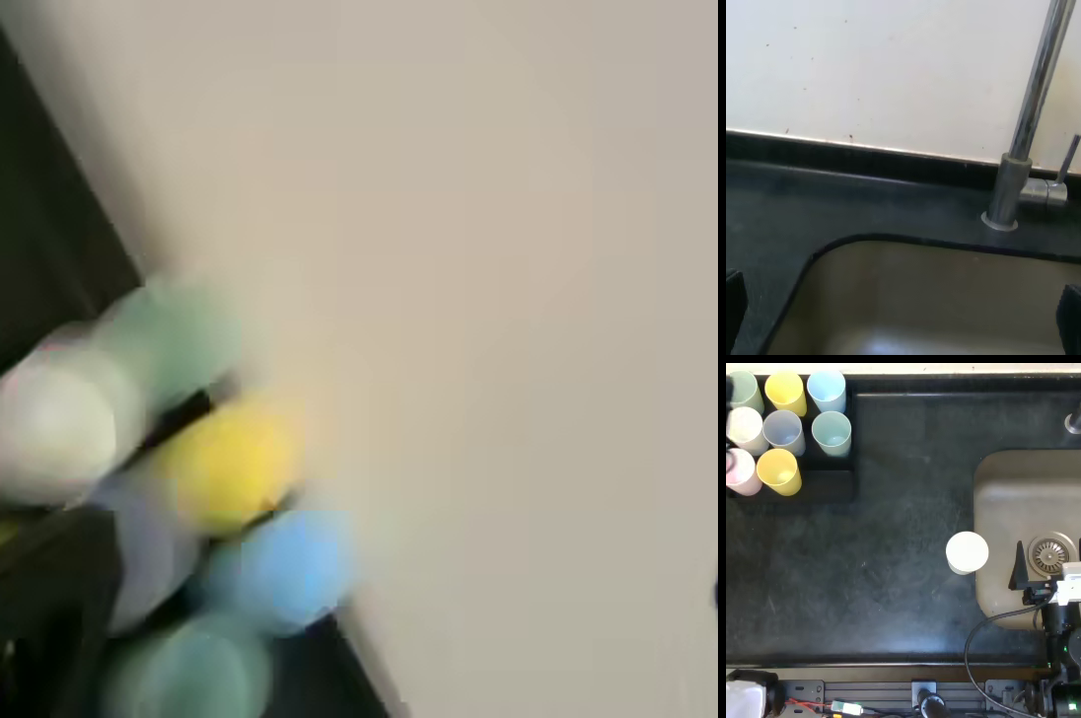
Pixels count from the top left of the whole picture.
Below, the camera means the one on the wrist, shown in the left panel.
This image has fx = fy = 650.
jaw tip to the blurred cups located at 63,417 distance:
32 cm
